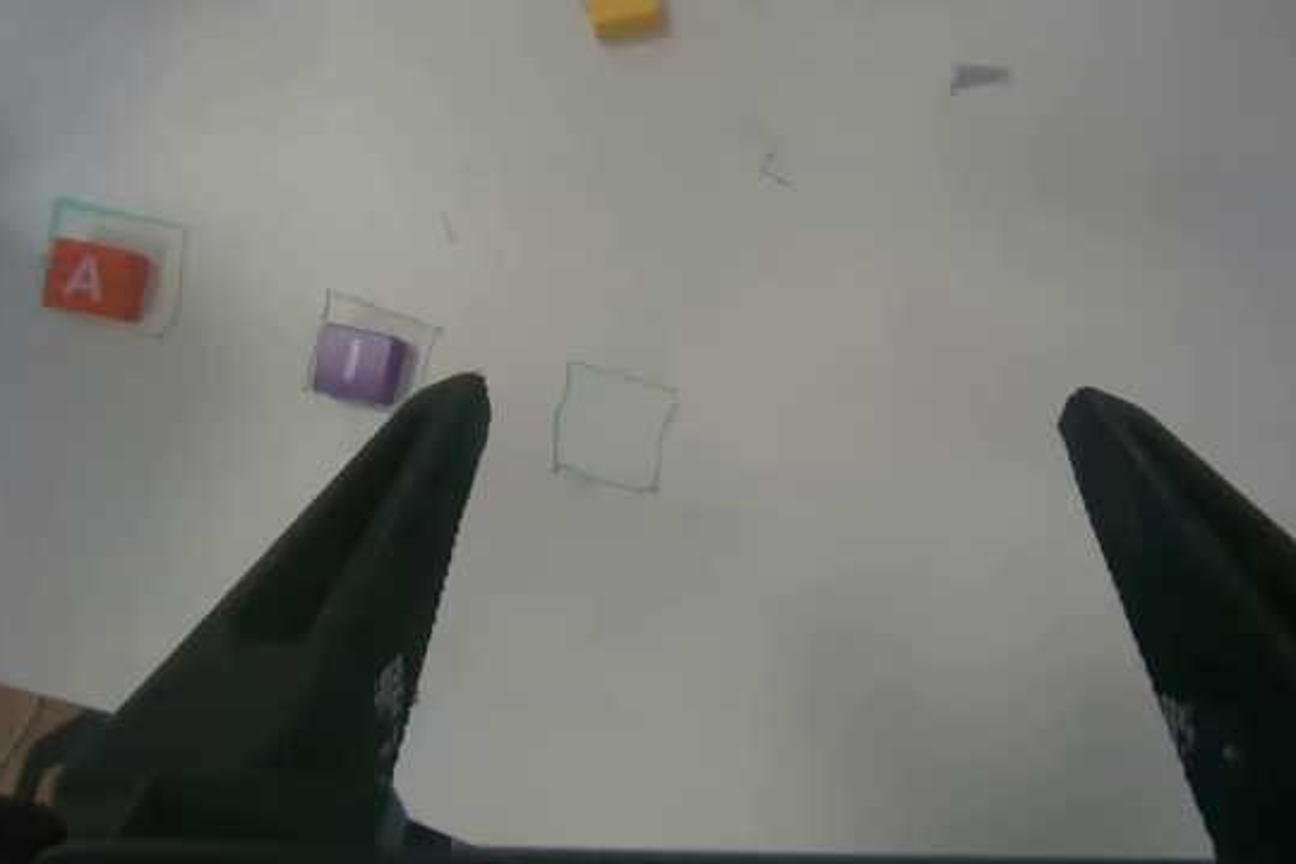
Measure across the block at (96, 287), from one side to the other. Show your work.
Physical size ≈ 3.0 cm
Edges: (91, 315), (104, 244)
Size in pixels = √((104 - 91)² + (315 - 244)²) = 72 px
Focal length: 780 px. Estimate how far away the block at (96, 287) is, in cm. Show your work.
Distance = focal length × physical size / size in pixels = 780 × 3.0 / 72 = 32.5 cm
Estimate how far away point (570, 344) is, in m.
0.346
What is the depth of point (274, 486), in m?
0.337
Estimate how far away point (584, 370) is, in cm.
34.6
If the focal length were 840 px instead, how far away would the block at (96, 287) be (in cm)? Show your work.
Distance = focal length × physical size / size in pixels = 840 × 3.0 / 72 = 35.0 cm
